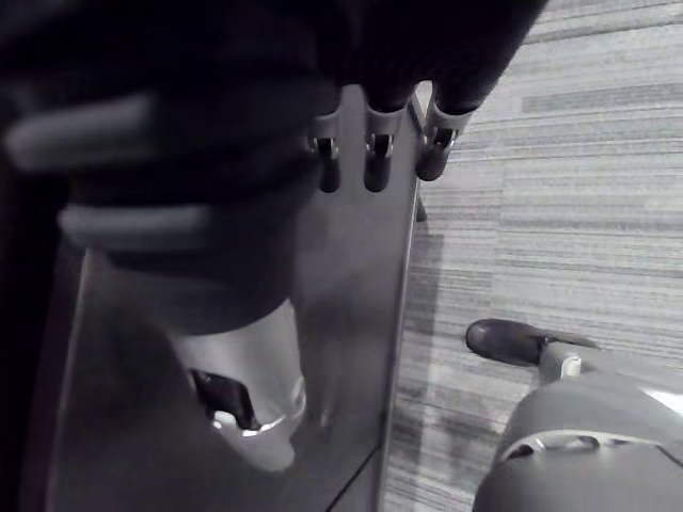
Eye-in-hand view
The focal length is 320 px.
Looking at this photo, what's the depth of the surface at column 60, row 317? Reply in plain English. The depth is 0.077 m.
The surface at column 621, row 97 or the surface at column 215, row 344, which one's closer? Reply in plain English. That's the surface at column 215, row 344.
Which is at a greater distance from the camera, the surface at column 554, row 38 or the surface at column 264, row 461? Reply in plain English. The surface at column 554, row 38 lies farther out.
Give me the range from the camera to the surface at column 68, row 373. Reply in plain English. 0.079 m, roughly.
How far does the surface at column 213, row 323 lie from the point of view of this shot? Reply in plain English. Close to 0.076 m.
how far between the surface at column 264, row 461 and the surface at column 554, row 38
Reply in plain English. Best guess: 0.898 m.
